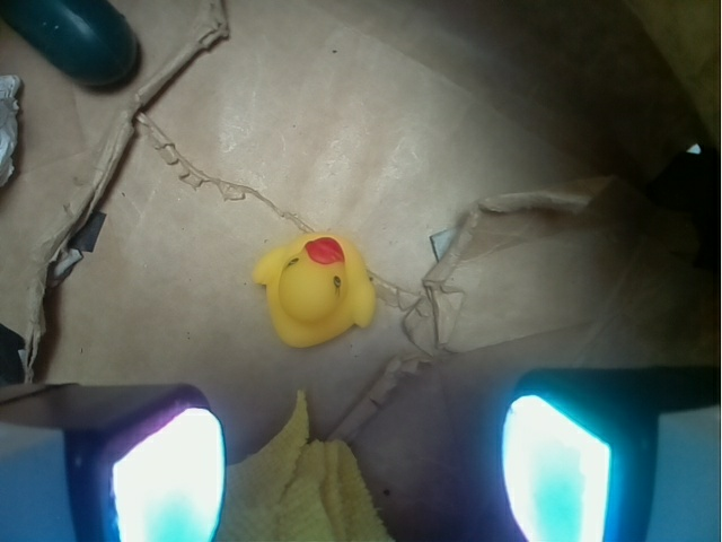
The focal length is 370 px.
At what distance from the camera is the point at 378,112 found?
0.381 feet

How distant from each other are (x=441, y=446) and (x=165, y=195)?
0.119 m

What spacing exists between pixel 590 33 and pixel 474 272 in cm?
8.0

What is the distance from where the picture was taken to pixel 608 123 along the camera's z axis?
0.111m

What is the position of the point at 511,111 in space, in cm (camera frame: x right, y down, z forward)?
(5.4, -5.3, 11.6)

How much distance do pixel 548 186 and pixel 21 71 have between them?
0.589ft

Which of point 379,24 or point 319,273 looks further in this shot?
point 379,24

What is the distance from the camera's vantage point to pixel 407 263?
119 millimetres

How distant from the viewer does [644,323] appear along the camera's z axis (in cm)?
10.7

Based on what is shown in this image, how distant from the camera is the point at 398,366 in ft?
0.365

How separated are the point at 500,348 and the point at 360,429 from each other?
0.052 m

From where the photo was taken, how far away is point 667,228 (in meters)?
0.104

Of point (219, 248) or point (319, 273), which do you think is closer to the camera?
point (319, 273)

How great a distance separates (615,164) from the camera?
11.3 cm

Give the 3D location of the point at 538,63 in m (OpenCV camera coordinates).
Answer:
(0.061, -0.067, 0.112)

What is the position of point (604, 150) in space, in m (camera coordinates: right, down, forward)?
(0.084, -0.040, 0.113)

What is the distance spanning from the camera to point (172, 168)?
0.115 m

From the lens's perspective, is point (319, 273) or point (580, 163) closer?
point (319, 273)

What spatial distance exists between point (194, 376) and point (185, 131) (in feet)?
0.255

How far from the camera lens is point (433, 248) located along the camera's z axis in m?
0.118

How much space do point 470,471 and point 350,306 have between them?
7.0 centimetres
